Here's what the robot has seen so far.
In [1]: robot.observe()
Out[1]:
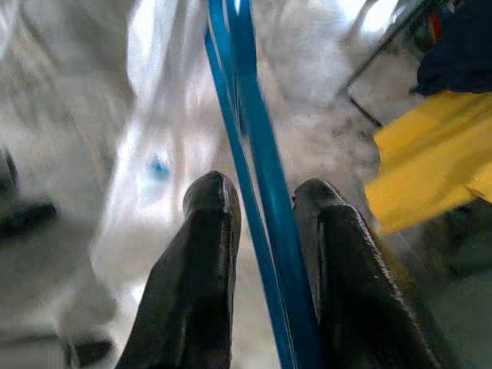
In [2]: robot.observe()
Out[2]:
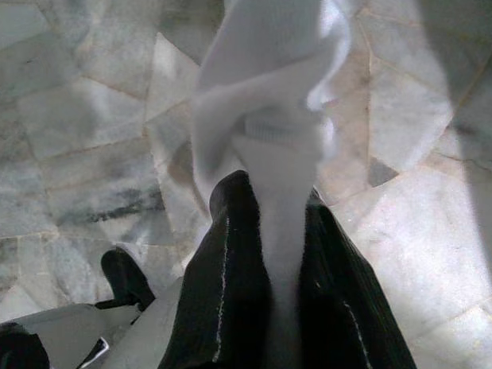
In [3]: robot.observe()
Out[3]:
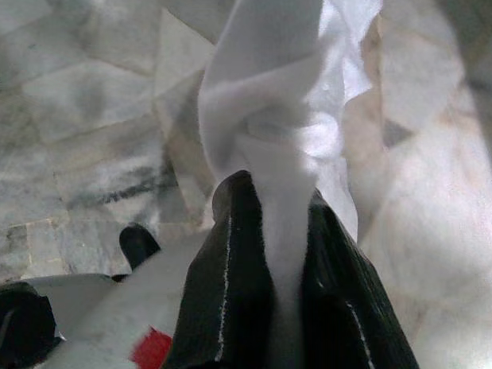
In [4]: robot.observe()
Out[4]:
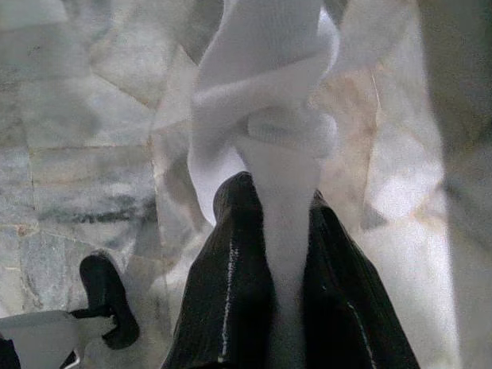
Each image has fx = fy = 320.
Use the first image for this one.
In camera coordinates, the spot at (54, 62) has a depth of 997 millimetres.
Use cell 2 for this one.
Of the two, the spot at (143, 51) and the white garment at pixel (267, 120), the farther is the spot at (143, 51).
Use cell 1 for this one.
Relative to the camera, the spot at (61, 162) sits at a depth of 868 millimetres.
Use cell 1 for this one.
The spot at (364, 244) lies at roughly 65 millimetres from the camera.
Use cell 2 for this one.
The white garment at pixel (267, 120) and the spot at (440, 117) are 632 millimetres apart.
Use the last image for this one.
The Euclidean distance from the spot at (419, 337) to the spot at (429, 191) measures 286 millimetres.
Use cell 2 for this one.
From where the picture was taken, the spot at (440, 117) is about 598 millimetres away.
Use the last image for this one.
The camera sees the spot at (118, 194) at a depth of 676 millimetres.
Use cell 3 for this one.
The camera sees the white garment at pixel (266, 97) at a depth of 88 millimetres.
